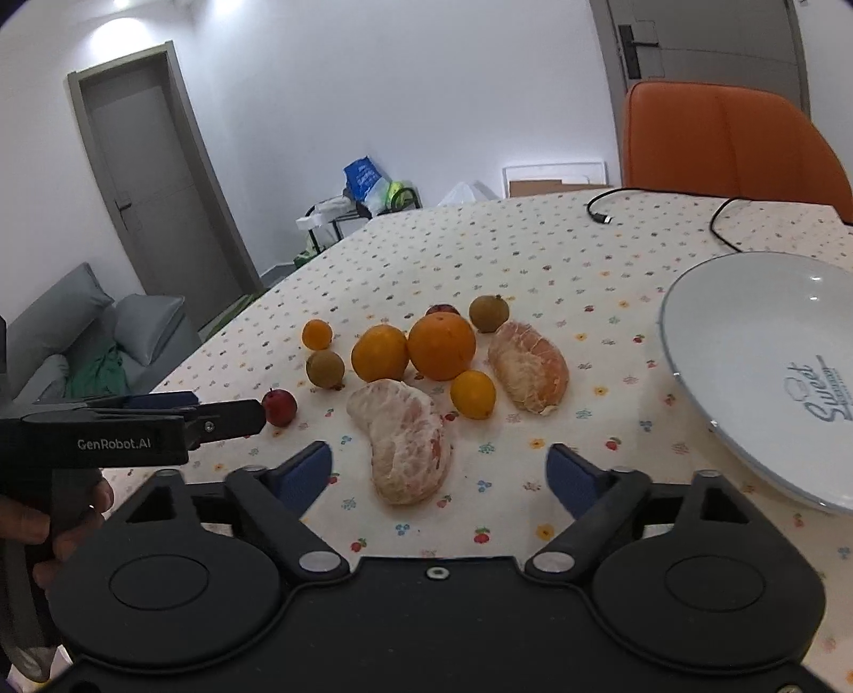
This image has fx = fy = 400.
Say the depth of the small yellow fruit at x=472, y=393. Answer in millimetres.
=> I'd say 206 millimetres.
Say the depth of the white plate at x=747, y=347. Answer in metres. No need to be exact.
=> It's 0.19 metres away.
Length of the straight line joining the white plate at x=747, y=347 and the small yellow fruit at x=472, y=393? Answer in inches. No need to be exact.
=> roughly 7 inches
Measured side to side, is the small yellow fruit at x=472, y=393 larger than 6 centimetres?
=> No.
